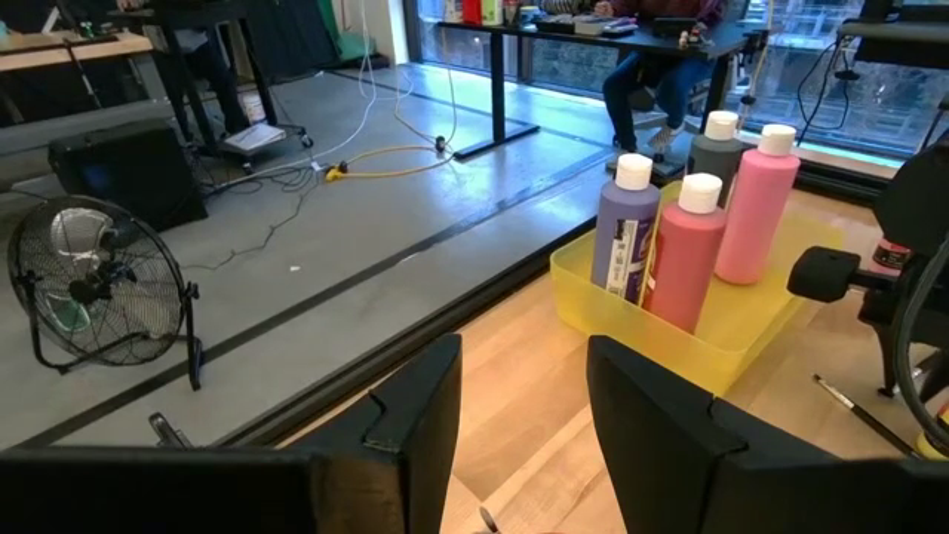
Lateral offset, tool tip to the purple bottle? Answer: right 11.1 cm
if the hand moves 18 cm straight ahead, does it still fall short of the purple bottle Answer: yes
